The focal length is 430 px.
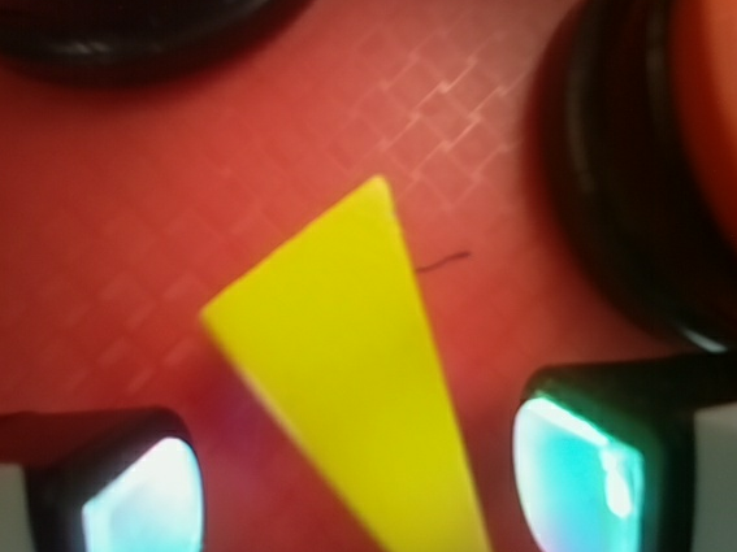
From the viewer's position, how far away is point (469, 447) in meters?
0.086

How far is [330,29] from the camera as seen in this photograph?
0.288 feet

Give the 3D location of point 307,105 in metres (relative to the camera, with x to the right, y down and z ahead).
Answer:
(-0.012, -0.035, 0.087)

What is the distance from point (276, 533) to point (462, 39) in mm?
109

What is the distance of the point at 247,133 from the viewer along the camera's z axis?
0.281 ft

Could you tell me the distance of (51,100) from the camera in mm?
83

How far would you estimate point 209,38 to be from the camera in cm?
8.1

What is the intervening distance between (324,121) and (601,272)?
65mm

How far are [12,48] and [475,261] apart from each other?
0.099 metres

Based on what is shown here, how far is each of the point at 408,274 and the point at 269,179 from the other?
0.034 metres

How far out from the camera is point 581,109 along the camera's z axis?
3.05 inches

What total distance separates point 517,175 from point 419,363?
44 mm

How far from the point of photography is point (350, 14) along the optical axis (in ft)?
0.290

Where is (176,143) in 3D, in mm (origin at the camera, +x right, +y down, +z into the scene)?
(-39, -27, 84)

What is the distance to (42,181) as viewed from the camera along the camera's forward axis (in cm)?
8.2

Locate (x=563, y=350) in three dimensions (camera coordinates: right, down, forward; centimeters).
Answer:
(4.1, 1.5, 8.8)

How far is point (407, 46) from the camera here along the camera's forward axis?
3.52 inches
